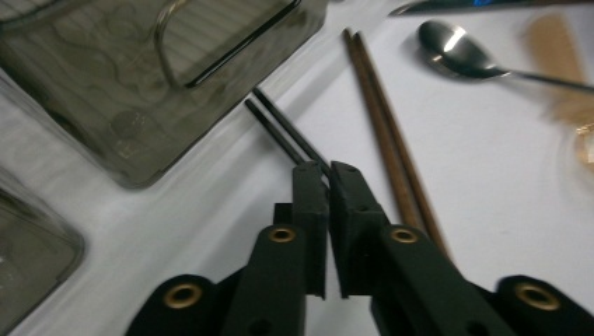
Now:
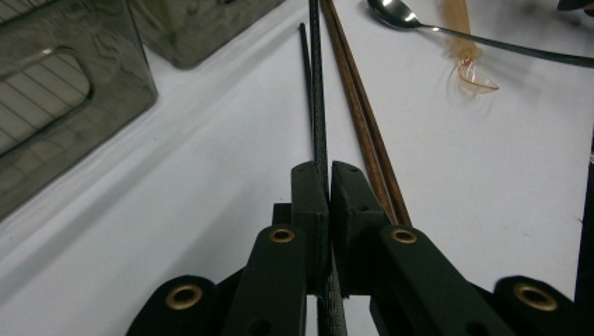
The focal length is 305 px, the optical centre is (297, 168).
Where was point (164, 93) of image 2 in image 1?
[99, 238]
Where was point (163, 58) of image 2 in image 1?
[105, 170]
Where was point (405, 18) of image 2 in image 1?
[480, 67]
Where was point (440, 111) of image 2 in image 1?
[558, 228]
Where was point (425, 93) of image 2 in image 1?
[526, 193]
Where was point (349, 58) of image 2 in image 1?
[399, 142]
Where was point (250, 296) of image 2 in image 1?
on the gripper
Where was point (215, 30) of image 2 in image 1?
[178, 127]
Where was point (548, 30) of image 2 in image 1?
out of view
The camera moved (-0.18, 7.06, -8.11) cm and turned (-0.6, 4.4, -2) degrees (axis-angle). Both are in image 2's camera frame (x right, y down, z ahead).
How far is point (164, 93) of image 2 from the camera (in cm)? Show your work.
Same point in image 1: (99, 238)
Lens distortion: small
Corrected for the turn = (99, 238) rotated by (0.6, -4.4, 2) degrees = (62, 231)
Parallax in y = 231 − 93 = 138 px
Pixels from centre = 231 − 168 = 63 px
Depth = (focal length × move down − pixels from centre × move ahead) ÷ parallax = (305 × 7.06 − 63 × (-8.11)) ÷ 138 = (2153.3 − (-510.93)) ÷ 138 = 2664.23 ÷ 138 = 19.3 cm
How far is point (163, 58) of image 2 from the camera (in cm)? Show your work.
Same point in image 1: (105, 170)
Lens distortion: small
Corrected for the turn = (105, 170) rotated by (0.6, -4.4, 2) degrees = (71, 159)
Parallax in y = 159 − 58 = 101 px
Pixels from centre = 159 − 168 = -9 px
Depth = (focal length × move down − pixels from centre × move ahead) ÷ parallax = (305 × 7.06 − (-9) × (-8.11)) ÷ 101 = (2153.3 − 72.99) ÷ 101 = 2080.31 ÷ 101 = 20.6 cm
